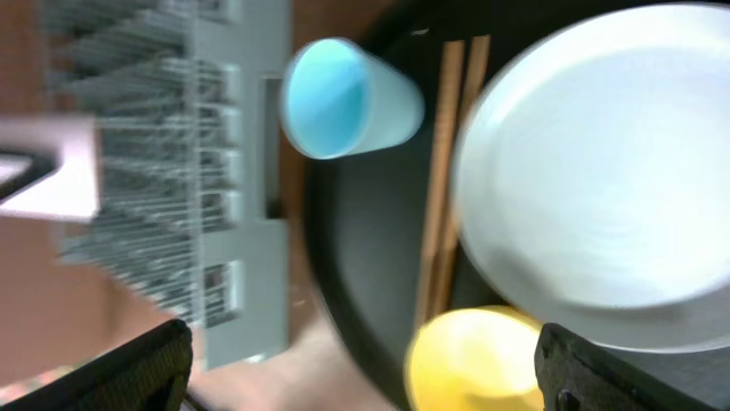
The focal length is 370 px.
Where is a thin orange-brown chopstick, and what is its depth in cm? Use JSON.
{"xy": [452, 57], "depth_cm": 27.2}
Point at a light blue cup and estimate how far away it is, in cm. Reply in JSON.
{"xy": [350, 101], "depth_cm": 29.1}
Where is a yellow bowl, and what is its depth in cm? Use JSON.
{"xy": [470, 363], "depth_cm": 28.7}
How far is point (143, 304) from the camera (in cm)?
69.5
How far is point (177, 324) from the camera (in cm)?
8.9
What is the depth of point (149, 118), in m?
0.55
